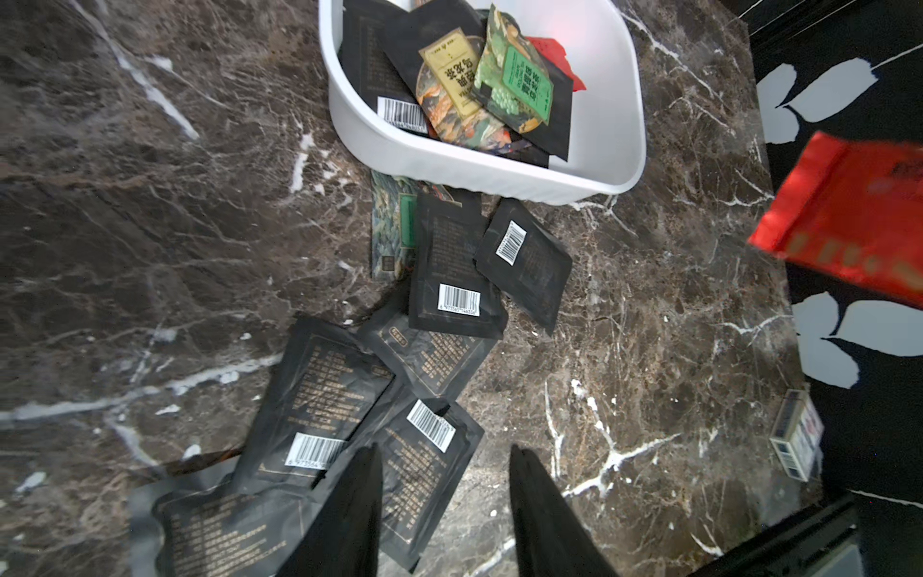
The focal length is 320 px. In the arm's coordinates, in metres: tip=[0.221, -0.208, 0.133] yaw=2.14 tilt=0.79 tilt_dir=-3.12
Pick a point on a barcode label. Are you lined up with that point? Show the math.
Barcode label: pixel (424, 419)
Spot straight below the gripper: (364, 402)
Error right in the image ≈ 0.039 m
Error up in the image ≈ -0.013 m
Image right, in the arm's axes = (cos(yaw), sin(yaw)) = (cos(2.14), sin(2.14)) = (-0.539, 0.842)
Image up, in the arm's axes = (-sin(yaw), cos(yaw)) = (-0.842, -0.539)
Move = error right × image right + error up × image up = 0.039 × (-0.539, 0.842) + (-0.013) × (-0.842, -0.539) = (-0.010, 0.040) m
Target = tip + move = (0.221, -0.208) + (-0.010, 0.040) = (0.211, -0.168) m
Length of the move = √((-0.010)² + 0.040²) = 0.041 m
Lined up (within 0.02 m)? 0.041 ≥ 0.02, so no
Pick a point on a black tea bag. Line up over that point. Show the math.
Black tea bag: pixel (524, 259)
Spot straight below the gripper: (364, 402)
Error right in the image ≈ 0.119 m
Error up in the image ≈ 0.095 m
Image right, in the arm's axes = (cos(yaw), sin(yaw)) = (cos(2.14), sin(2.14)) = (-0.539, 0.842)
Image up, in the arm's axes = (-sin(yaw), cos(yaw)) = (-0.842, -0.539)
Move = error right × image right + error up × image up = 0.119 × (-0.539, 0.842) + 0.095 × (-0.842, -0.539) = (-0.144, 0.049) m
Target = tip + move = (0.221, -0.208) + (-0.144, 0.049) = (0.077, -0.159) m
Length of the move = √((-0.144)² + 0.049²) = 0.152 m
Already lined up (within 0.02 m)? 0.152 ≥ 0.02, so no
